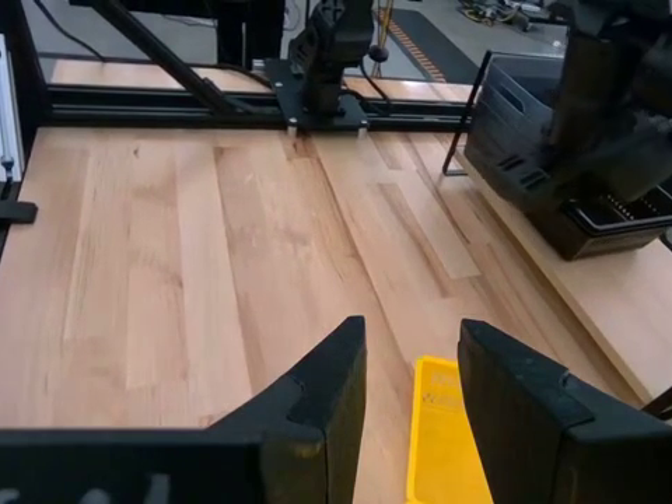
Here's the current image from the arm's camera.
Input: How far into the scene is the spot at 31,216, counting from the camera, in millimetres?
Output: Roughly 477 mm.
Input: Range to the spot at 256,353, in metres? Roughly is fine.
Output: Roughly 0.41 m.
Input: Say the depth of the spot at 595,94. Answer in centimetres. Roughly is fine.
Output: Roughly 36 cm.
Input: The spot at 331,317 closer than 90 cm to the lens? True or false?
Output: True.
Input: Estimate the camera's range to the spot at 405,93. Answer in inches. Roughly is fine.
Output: Roughly 32 in.
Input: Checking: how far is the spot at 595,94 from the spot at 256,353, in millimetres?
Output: Roughly 366 mm.
